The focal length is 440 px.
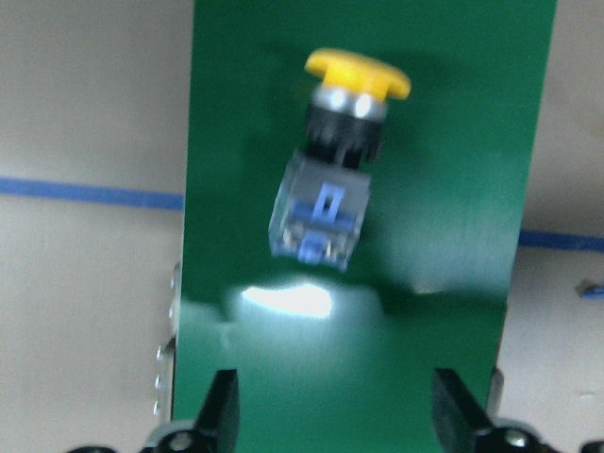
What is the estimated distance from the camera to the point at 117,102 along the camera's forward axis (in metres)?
0.249

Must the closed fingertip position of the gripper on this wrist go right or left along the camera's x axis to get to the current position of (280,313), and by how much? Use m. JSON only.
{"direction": "left", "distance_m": 0.023}

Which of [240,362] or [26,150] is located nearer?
[240,362]

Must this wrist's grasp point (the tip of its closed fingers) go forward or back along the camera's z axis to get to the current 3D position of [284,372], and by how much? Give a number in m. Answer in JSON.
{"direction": "forward", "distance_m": 0.042}

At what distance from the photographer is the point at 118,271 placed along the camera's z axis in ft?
0.865

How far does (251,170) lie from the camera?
18.5 cm

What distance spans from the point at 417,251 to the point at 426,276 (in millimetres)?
13

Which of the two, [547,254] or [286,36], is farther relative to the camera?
[547,254]

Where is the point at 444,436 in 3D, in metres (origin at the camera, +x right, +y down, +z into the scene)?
(0.044, 0.067, 0.138)

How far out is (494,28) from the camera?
18.1 cm

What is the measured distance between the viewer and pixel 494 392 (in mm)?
211

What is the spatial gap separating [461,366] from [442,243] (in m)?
0.061

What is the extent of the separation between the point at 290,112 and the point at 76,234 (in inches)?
6.27

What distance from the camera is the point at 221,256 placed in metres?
0.191

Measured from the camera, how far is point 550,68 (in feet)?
0.845

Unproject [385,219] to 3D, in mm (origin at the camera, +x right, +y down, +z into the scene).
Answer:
(35, -3, 192)

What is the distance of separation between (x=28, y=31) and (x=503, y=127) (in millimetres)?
253

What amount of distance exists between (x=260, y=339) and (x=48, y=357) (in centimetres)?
15.9

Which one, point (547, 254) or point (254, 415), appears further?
point (547, 254)

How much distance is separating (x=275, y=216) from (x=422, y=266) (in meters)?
0.070

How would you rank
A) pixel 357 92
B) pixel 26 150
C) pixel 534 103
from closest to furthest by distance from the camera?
pixel 357 92, pixel 534 103, pixel 26 150

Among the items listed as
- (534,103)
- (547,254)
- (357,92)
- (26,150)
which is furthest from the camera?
(547,254)

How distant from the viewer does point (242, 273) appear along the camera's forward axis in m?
0.193

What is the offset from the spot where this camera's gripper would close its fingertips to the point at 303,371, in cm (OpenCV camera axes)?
(-1.3, 0.9, 4.2)

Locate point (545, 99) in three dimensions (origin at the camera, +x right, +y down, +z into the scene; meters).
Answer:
(0.143, -0.076, 0.260)

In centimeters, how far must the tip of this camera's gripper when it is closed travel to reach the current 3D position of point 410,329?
5.6

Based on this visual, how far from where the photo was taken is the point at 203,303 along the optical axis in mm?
194
